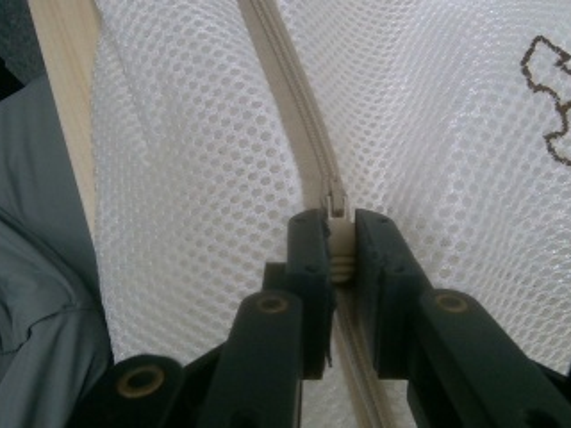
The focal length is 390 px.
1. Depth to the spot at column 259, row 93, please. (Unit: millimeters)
100 millimeters.
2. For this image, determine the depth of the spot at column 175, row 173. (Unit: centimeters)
10 centimeters.
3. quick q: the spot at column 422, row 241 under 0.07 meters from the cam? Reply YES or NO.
NO.
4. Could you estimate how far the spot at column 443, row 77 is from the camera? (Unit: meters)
0.14 meters.
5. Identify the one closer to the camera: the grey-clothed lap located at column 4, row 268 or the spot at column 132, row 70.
The spot at column 132, row 70.
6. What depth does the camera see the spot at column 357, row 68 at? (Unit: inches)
6 inches.
